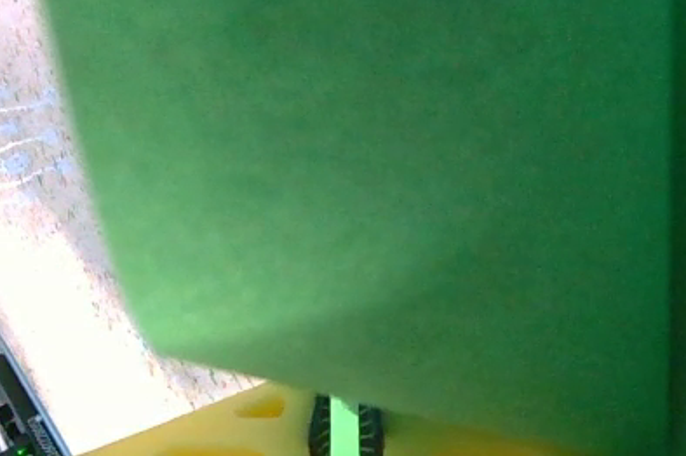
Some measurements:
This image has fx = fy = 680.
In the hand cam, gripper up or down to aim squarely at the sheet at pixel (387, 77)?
Up

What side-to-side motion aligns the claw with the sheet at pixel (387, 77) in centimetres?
Right: 0.3 cm

